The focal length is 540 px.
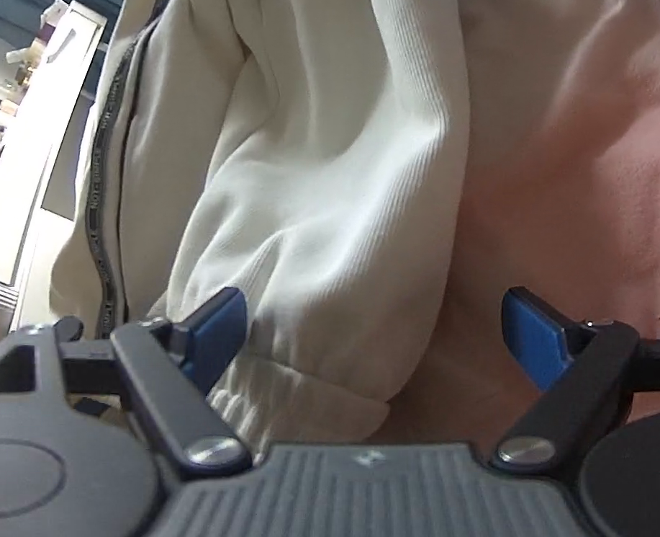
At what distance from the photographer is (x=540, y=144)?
0.582 ft

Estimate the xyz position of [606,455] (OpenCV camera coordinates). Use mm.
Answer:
(32, 24, 56)

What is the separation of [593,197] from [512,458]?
0.13 metres

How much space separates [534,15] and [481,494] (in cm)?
20.7

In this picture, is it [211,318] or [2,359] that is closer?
[2,359]

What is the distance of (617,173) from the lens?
0.15 m

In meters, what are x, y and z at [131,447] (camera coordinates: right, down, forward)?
(-0.024, 0.023, 0.061)

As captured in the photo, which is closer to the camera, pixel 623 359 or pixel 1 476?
pixel 1 476

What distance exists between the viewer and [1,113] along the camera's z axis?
1.55 m

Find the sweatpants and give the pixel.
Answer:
[305,126]

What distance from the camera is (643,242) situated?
5.65 inches

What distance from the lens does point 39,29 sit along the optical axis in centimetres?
165.1

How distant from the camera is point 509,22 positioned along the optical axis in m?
0.21

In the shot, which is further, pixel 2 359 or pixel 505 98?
pixel 505 98

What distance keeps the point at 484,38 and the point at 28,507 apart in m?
0.24

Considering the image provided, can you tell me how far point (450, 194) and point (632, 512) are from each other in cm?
10.6

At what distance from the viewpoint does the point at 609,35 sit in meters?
0.16

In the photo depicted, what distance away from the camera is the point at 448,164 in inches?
5.49
